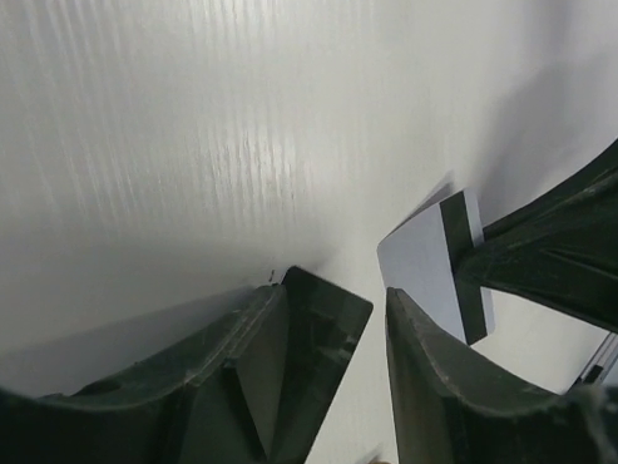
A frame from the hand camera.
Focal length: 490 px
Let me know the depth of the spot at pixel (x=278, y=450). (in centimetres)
Estimated at 17 centimetres.
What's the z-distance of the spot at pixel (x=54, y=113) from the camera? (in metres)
0.10 metres from the camera.
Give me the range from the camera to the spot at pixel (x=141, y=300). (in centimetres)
Estimated at 12 centimetres.
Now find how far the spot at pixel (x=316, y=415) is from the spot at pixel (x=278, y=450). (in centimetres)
Somewhere around 2 centimetres.
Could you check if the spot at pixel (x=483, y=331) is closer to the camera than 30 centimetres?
Yes.
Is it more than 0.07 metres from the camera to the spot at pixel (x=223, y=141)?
Yes.
